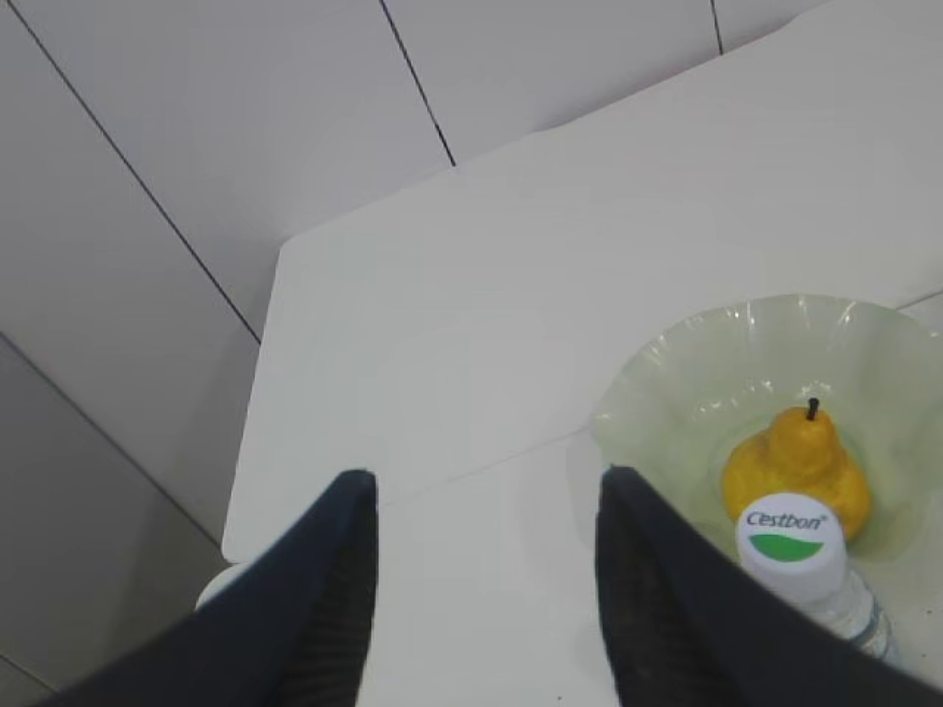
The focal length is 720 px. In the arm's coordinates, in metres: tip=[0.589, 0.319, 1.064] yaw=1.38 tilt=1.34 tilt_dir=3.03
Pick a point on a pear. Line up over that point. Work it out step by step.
Pear: at (796, 466)
Where the gripper would land: below the picture
Gap right in the picture ≈ 0.097 m
Gap up in the picture ≈ 0.192 m
Picture right, in the arm's axes = (cos(yaw), sin(yaw)) = (cos(1.38), sin(1.38)) = (0.190, 0.982)
Picture up, in the arm's axes = (-sin(yaw), cos(yaw)) = (-0.982, 0.190)
Move = gap right · picture right + gap up · picture up = 0.097 · (0.190, 0.982) + 0.192 · (-0.982, 0.190) = (-0.170, 0.132) m
New position = tip + move = (0.589, 0.319) + (-0.170, 0.132) = (0.419, 0.451) m
Length of the move = √((-0.170)² + 0.132²) = 0.215 m
Already lined up (within 0.02 m)? 0.215 ≥ 0.02, so no
